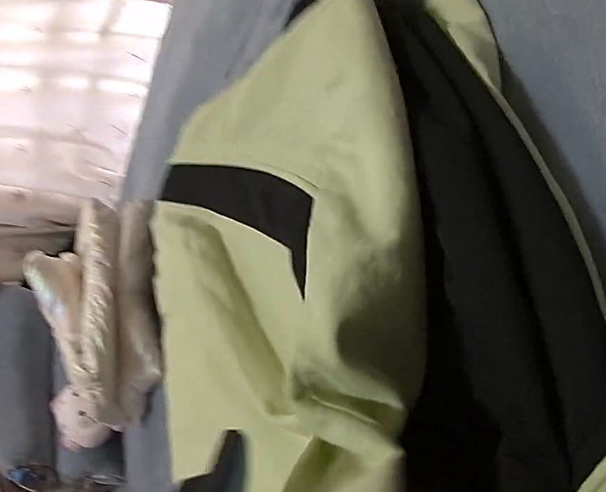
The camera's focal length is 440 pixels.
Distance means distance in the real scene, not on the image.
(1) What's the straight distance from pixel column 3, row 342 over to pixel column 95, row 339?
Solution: 0.798 m
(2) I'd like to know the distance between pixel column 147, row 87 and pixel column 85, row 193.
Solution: 0.452 m
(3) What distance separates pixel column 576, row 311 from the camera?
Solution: 0.078 m
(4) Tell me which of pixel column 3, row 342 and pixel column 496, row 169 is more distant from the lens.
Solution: pixel column 3, row 342
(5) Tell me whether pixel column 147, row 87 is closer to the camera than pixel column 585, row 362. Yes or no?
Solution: no
